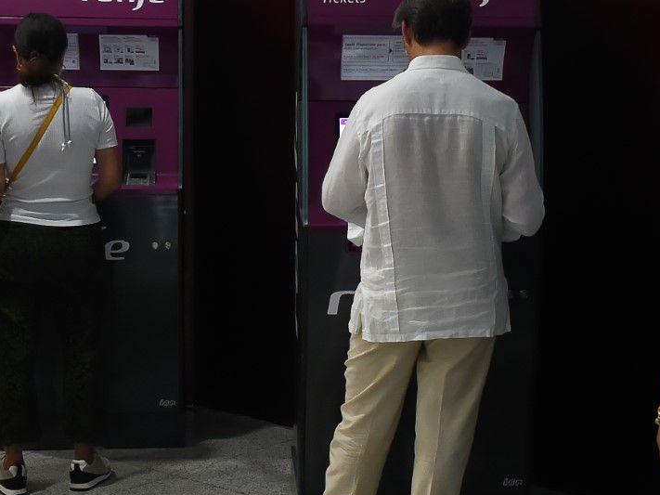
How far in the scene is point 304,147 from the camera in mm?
3756

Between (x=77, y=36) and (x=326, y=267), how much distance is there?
1370 mm

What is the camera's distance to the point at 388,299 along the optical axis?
128 inches

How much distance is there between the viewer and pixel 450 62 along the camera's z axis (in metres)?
3.23

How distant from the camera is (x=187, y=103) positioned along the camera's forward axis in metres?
4.59

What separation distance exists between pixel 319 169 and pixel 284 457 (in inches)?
50.0

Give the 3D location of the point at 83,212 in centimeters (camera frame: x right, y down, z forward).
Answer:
(-77, -11, 422)

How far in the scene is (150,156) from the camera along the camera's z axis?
4.55m

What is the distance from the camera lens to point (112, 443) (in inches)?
183

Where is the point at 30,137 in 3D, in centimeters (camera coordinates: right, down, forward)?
(-91, -33, 410)

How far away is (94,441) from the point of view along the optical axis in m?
4.35

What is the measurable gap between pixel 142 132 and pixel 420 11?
157cm

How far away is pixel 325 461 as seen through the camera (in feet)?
12.5

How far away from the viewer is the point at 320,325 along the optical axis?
3.79 m

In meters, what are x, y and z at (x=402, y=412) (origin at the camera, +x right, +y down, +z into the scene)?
(0.20, 0.46, 3.74)
